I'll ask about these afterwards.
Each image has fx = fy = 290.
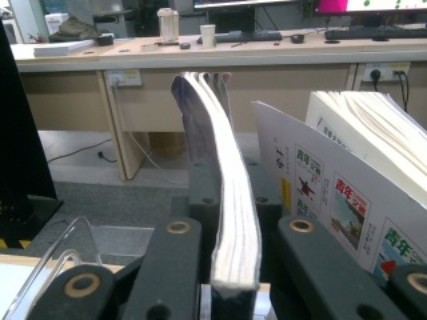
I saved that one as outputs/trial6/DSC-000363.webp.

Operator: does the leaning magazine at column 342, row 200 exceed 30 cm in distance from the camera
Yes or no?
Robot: No.
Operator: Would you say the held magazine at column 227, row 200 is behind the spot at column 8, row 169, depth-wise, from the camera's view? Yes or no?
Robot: No.
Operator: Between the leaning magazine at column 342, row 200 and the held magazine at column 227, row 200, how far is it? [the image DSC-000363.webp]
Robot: 8 cm.
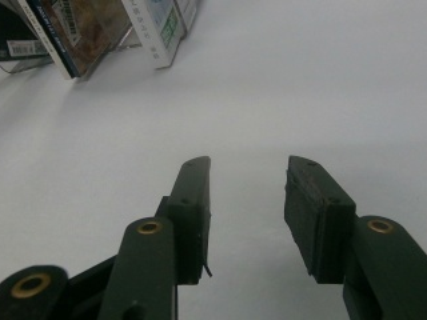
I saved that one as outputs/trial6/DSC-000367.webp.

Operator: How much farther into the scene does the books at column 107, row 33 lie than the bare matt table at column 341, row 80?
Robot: 12 cm.
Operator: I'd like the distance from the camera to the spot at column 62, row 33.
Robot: 25 cm.
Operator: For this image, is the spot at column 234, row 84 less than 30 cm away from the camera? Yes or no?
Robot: Yes.
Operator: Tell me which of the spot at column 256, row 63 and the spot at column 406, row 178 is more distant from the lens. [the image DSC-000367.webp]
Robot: The spot at column 256, row 63.
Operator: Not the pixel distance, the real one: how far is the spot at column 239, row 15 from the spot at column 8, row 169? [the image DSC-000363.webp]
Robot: 152 cm.
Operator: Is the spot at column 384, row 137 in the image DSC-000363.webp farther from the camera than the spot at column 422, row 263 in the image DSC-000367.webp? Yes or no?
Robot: Yes.
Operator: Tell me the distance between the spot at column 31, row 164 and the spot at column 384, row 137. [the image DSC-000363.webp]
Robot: 155 cm.
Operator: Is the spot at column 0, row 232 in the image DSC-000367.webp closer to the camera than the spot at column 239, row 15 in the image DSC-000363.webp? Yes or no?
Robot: Yes.
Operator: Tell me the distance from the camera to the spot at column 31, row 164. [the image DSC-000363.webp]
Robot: 135 cm.
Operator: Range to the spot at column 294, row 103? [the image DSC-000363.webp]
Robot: 141 cm.
